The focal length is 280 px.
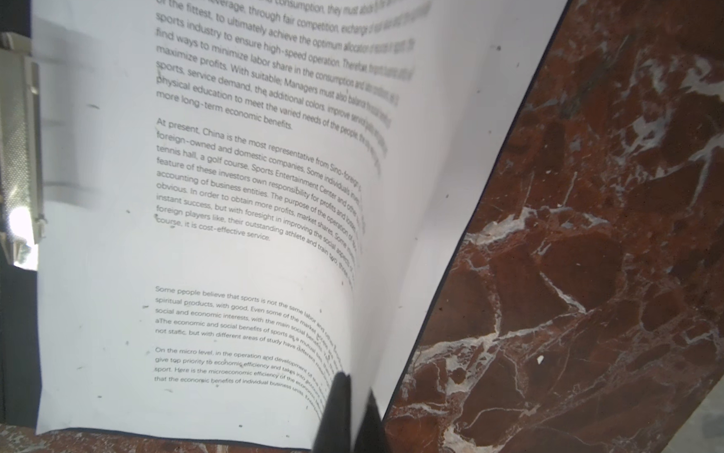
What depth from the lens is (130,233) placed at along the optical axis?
13.3 cm

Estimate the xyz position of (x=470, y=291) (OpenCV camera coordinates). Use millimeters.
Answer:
(71, 40, 190)

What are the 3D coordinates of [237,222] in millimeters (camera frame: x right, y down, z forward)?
(-65, -2, 142)

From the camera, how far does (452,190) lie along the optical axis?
0.159 meters

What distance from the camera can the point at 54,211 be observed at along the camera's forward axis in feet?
0.403

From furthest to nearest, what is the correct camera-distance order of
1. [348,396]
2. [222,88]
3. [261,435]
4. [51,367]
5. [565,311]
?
[565,311] > [261,435] > [51,367] > [222,88] > [348,396]

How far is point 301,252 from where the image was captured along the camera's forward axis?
15.5 centimetres

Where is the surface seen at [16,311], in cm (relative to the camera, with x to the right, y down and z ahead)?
(-18.1, 4.2, 13.7)

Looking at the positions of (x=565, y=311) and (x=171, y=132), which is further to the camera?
(x=565, y=311)

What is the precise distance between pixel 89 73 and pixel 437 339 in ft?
0.750

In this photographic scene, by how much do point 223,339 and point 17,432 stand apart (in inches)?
5.55

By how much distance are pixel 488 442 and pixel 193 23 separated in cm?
33.1

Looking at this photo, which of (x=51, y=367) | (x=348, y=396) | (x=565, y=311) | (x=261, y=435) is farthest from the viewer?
(x=565, y=311)

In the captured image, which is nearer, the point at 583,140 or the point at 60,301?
the point at 60,301

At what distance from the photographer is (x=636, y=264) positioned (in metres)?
0.209

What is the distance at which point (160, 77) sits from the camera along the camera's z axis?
0.378ft

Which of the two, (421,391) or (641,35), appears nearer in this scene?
(641,35)

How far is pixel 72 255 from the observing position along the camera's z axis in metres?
0.131

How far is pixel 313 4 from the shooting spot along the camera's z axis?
11.8 cm

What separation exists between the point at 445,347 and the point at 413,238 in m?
0.086

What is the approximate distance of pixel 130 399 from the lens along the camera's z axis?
16.3 centimetres

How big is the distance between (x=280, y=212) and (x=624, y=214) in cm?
22.0

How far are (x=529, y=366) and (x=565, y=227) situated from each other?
10.6cm
